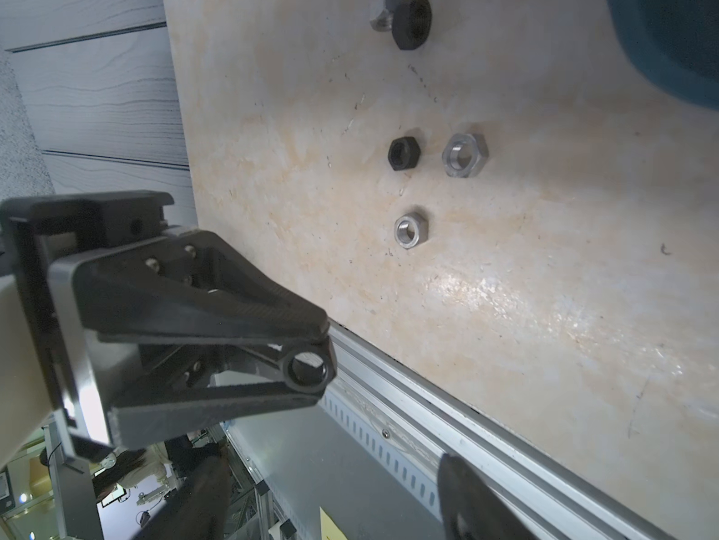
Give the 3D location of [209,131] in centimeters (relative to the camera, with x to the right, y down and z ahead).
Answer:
(-25.0, -21.1, 49.6)

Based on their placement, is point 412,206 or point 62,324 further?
point 412,206

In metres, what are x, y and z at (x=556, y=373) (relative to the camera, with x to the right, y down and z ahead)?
(0.122, 0.061, 0.201)

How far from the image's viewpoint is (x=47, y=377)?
101 millimetres

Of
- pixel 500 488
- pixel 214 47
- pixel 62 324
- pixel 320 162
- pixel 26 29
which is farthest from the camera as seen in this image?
pixel 26 29

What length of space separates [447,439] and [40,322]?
285 millimetres

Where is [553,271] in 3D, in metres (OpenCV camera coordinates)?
(0.112, 0.002, 0.191)

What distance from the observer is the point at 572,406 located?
0.198m

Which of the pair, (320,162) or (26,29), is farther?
(26,29)

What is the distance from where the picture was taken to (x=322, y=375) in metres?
0.119

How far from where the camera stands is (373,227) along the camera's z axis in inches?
11.22

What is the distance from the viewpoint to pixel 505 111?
19.1cm

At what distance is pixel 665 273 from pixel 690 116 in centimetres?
6.3

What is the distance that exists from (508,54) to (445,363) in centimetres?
20.0

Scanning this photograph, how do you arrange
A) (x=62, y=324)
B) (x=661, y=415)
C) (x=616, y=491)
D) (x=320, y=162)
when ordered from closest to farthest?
(x=62, y=324) < (x=661, y=415) < (x=616, y=491) < (x=320, y=162)

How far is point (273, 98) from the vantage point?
352 millimetres

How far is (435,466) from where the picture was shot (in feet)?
0.930

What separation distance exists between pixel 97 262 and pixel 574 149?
0.217m

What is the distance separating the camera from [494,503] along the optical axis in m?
0.072

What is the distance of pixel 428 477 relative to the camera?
29.3cm

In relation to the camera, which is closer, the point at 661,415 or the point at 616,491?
the point at 661,415

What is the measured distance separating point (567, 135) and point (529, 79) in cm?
3.5

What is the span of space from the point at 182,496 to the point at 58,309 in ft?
0.233
